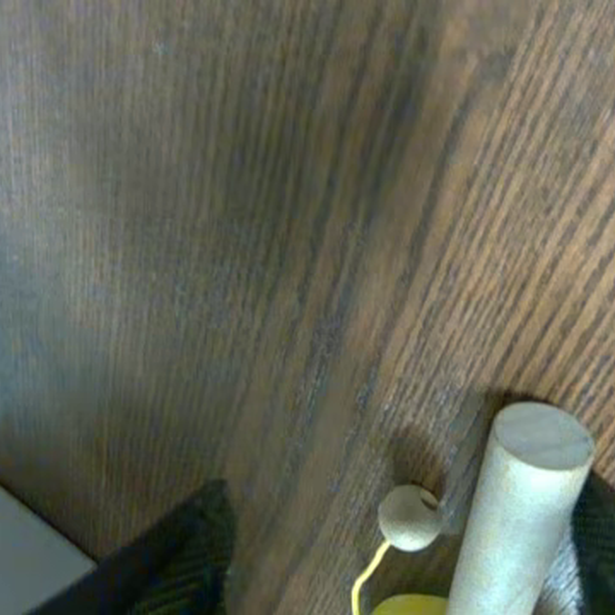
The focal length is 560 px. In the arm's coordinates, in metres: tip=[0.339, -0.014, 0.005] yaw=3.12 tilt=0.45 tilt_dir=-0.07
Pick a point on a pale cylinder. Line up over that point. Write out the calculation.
Pale cylinder: at (537, 462)
Where the gripper would land: (427, 451)
Error right in the image ≈ 0.023 m
Error up in the image ≈ 0.014 m
Image right, in the arm's axes = (cos(yaw), sin(yaw)) = (cos(3.12), sin(3.12)) = (-1.000, 0.022)
Image up, in the arm's axes = (-sin(yaw), cos(yaw)) = (-0.022, -1.000)
Move = error right × image right + error up × image up = 0.023 × (-1.000, 0.022) + 0.014 × (-0.022, -1.000) = (-0.023, -0.013) m
Goal = tip + move = (0.339, -0.014) + (-0.023, -0.013) = (0.316, -0.027) m
Length of the move = √((-0.023)² + (-0.013)²) = 0.026 m
Lined up to begin with (within 0.02 m)? 0.026 ≥ 0.02, so no
